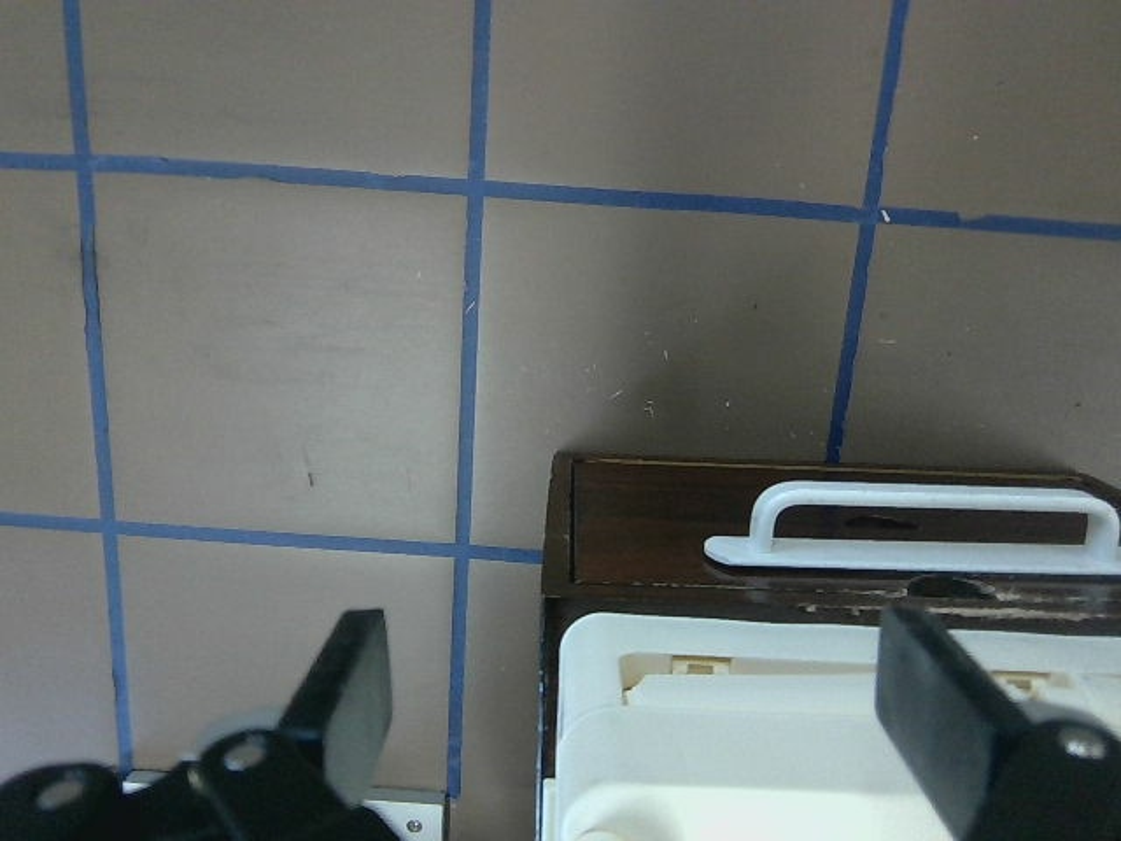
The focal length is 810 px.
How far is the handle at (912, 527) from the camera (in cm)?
40.5
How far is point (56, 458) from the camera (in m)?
0.53
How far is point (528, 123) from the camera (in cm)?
48.7
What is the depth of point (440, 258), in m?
0.50
